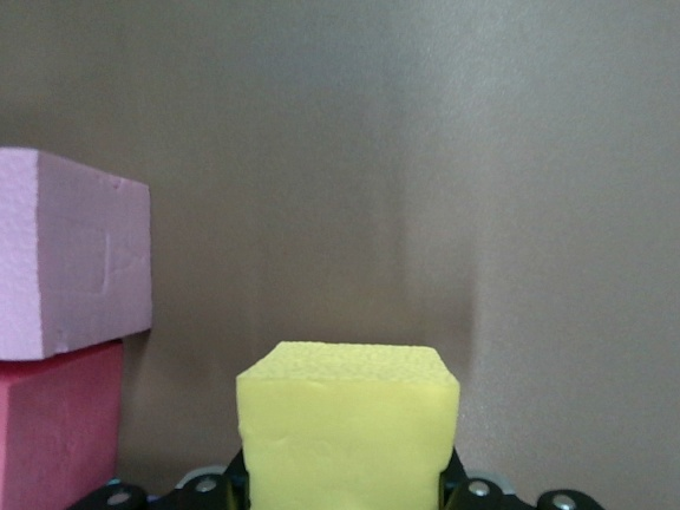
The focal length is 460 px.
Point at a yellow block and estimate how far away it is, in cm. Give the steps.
Pixel: (347, 425)
Opposite edges: (244, 454), (450, 454)
Size in the image = 450 - 244 = 206 px
Actual size ≈ 5.5 cm
Depth = focal length * actual size / size in the image = 460 * 5.5 / 206 = 12.3 cm
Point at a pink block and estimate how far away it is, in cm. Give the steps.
Pixel: (74, 221)
Opposite edges: (75, 163), (75, 348)
Size in the image = 348 - 163 = 185 px
Actual size ≈ 5.8 cm
Depth = focal length * actual size / size in the image = 460 * 5.8 / 185 = 14.4 cm
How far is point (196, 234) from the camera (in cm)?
18.8
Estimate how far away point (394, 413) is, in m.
0.122
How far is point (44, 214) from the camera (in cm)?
13.0
